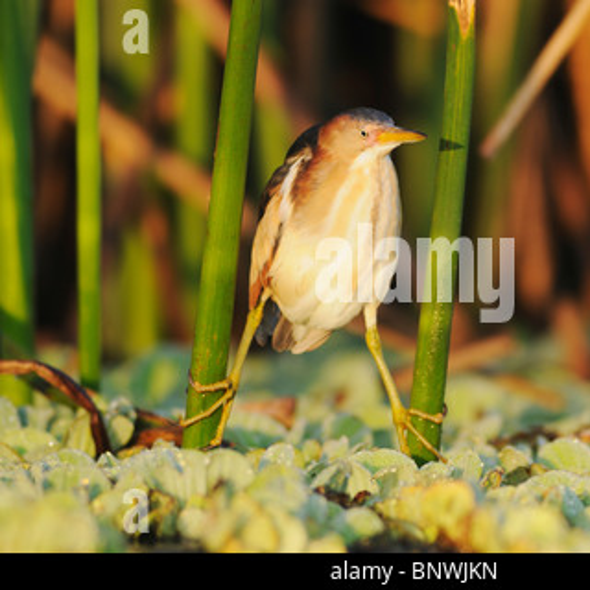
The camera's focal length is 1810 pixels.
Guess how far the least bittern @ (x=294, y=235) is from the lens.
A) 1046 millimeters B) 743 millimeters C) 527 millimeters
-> A)
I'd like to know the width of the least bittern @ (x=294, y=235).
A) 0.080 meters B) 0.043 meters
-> A)
